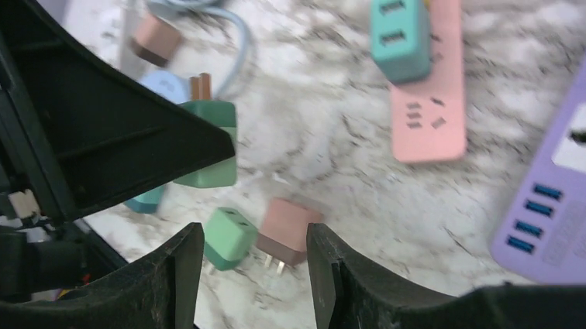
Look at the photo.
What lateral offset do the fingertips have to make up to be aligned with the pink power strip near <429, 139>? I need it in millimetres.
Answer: My estimate is 108 mm right.
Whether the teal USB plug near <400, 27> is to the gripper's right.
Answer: Yes
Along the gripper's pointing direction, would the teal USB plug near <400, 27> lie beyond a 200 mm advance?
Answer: No
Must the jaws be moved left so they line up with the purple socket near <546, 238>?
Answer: No
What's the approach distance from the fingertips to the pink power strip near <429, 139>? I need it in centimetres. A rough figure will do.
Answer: Approx. 8 cm.
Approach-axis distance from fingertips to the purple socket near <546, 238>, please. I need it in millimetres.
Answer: 9 mm more.
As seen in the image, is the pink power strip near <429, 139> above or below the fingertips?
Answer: In the image, the pink power strip near <429, 139> is above the fingertips.
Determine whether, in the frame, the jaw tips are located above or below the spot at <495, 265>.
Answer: In the frame, the jaw tips are above the spot at <495, 265>.
